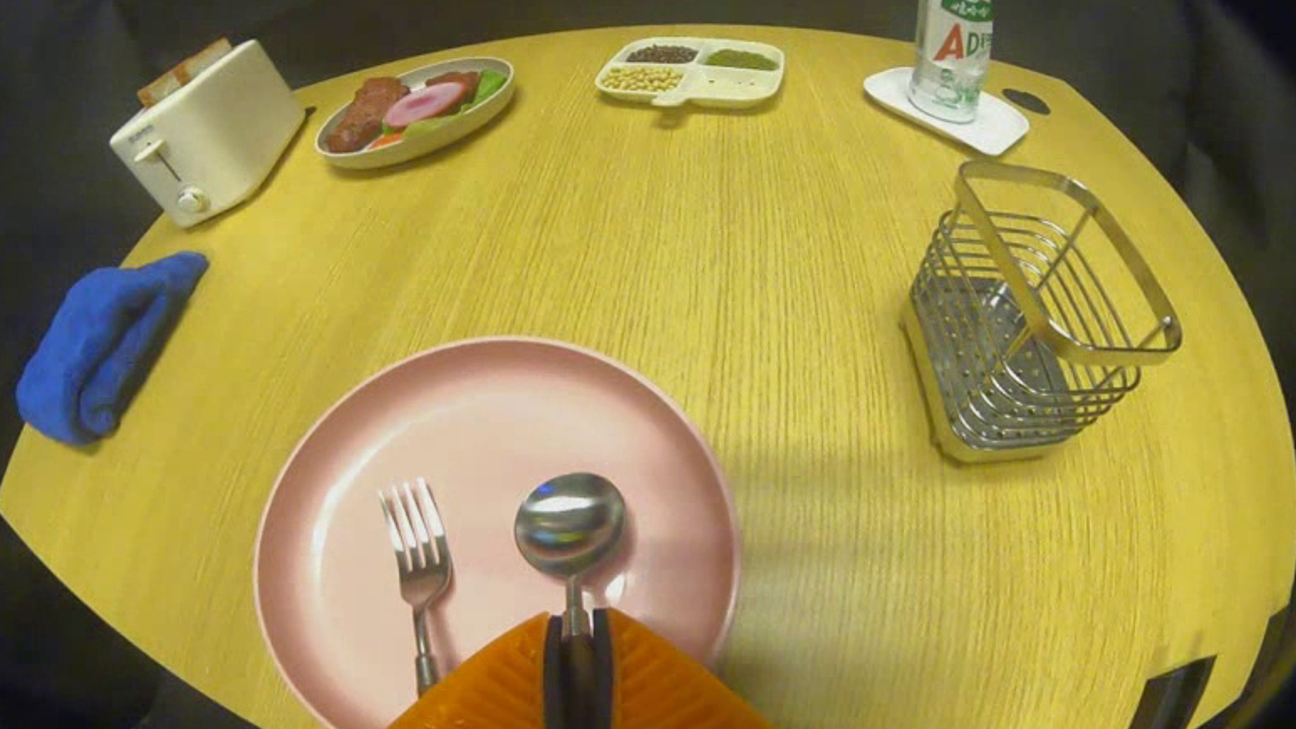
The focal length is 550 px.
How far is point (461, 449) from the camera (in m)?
0.219
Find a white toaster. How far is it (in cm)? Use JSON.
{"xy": [208, 131], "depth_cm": 34.0}
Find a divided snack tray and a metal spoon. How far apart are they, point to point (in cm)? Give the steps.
Divided snack tray: pixel (693, 71), depth ≈ 37.5 cm
Metal spoon: pixel (570, 525), depth ≈ 16.9 cm
Difference in the image plane ≈ 37.7 cm
Depth difference = 37.5 - 16.9 = 20.6 cm
Distance = √(difference in the image plane² + depth difference²) = √(37.7² + 20.6²) = 43.0 cm
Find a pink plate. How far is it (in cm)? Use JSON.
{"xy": [502, 416], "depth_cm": 22.3}
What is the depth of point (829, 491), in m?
0.186
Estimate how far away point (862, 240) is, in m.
0.254
